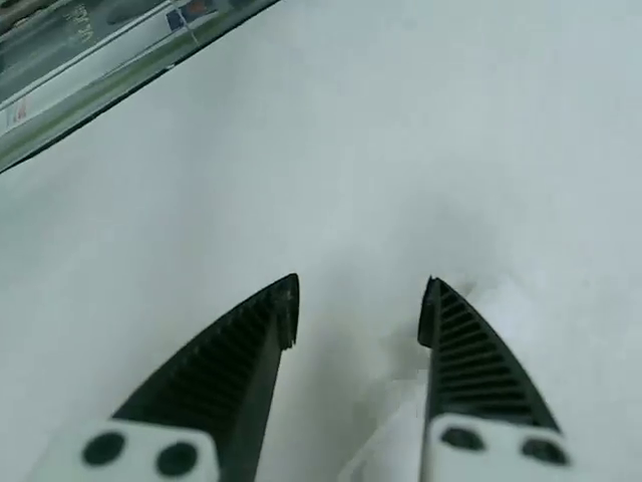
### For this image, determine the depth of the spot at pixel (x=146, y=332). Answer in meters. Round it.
roughly 0.24 meters

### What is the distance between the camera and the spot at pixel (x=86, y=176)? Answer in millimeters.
roughly 383 millimeters

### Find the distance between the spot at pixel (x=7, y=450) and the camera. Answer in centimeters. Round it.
roughly 22 centimeters

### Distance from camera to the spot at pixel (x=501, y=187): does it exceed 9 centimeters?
yes

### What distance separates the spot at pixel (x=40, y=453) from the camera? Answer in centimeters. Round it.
roughly 22 centimeters

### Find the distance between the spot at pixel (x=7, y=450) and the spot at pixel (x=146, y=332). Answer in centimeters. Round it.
roughly 9 centimeters

